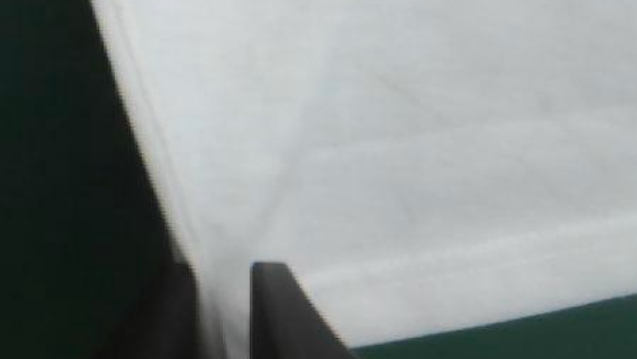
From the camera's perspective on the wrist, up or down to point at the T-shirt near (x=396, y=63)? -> up
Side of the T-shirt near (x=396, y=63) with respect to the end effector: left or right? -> right
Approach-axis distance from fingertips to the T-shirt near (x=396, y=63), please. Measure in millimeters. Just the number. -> 50
